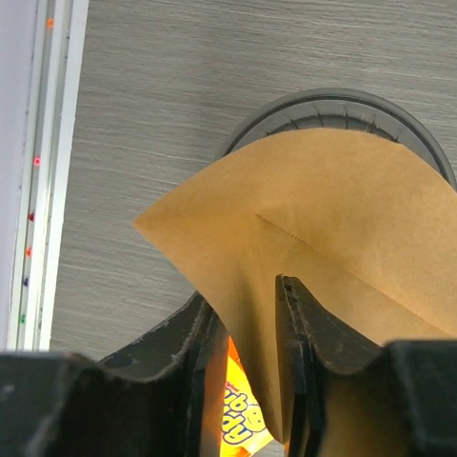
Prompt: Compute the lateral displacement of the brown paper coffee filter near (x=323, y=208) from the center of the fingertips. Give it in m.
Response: Around 0.024 m to the right.

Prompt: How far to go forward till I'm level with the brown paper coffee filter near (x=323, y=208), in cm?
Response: The brown paper coffee filter near (x=323, y=208): 1.2 cm.

